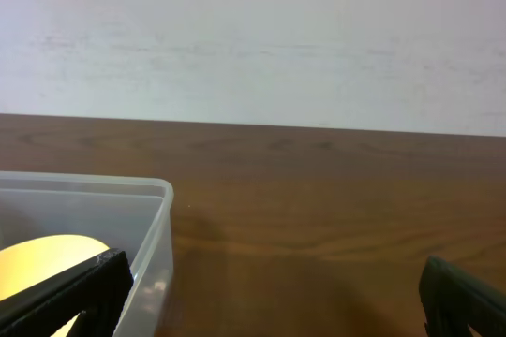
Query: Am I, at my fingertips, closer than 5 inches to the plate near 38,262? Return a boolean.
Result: false
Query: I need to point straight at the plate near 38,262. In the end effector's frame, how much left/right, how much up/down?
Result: 6.8 inches to the left, then 3.4 inches down
